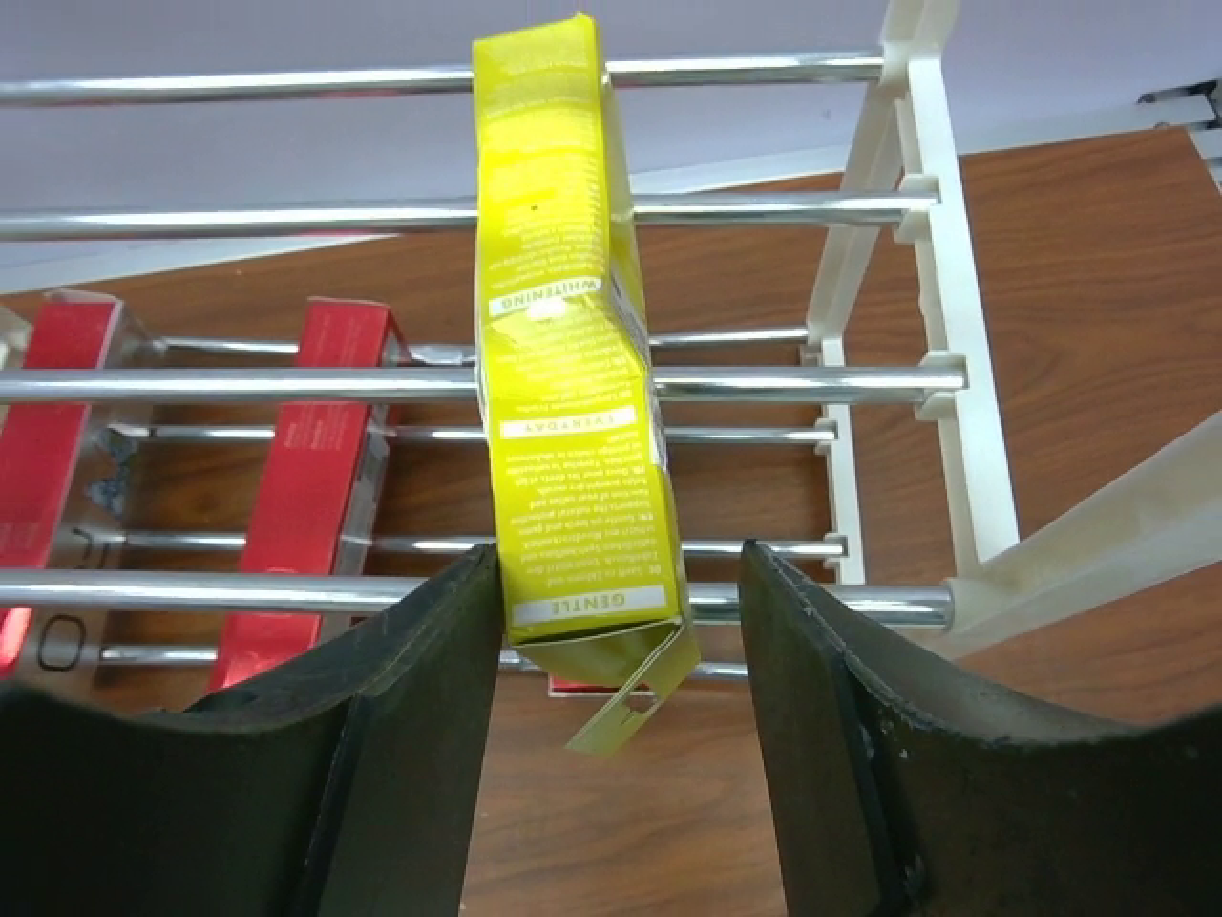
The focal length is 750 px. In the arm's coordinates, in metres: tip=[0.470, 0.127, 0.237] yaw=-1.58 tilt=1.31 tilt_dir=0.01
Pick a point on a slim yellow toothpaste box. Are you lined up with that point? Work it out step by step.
Slim yellow toothpaste box: pixel (587, 533)
Going straight down, the gripper lands at: (619, 560)
Error right in the image ≈ -0.005 m
Error up in the image ≈ 0.001 m
Image right, in the arm's axes = (cos(yaw), sin(yaw)) = (cos(-1.58), sin(-1.58)) = (-0.009, -1.000)
Image up, in the arm's axes = (-sin(yaw), cos(yaw)) = (1.000, -0.009)
Move = error right * image right + error up * image up = -0.005 * (-0.009, -1.000) + 0.001 * (1.000, -0.009) = (0.001, 0.005) m
New position = tip + move = (0.470, 0.127) + (0.001, 0.005) = (0.471, 0.132) m
Length of the move = sqrt(0.001^2 + 0.005^2) = 0.005 m
Lined up (within 0.02 m)? 0.005 < 0.02, so yes
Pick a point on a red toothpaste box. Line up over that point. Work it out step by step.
Red toothpaste box: pixel (325, 472)
Going straight down, the gripper lands at: (619, 560)
Error right in the image ≈ -0.138 m
Error up in the image ≈ 0.085 m
Image right, in the arm's axes = (cos(yaw), sin(yaw)) = (cos(-1.58), sin(-1.58)) = (-0.009, -1.000)
Image up, in the arm's axes = (-sin(yaw), cos(yaw)) = (1.000, -0.009)
Move = error right * image right + error up * image up = -0.138 * (-0.009, -1.000) + 0.085 * (1.000, -0.009) = (0.086, 0.137) m
New position = tip + move = (0.470, 0.127) + (0.086, 0.137) = (0.556, 0.264) m
Length of the move = sqrt(0.086^2 + 0.137^2) = 0.162 m
Lined up before the move (within 0.02 m)? 0.162 >= 0.02, so no
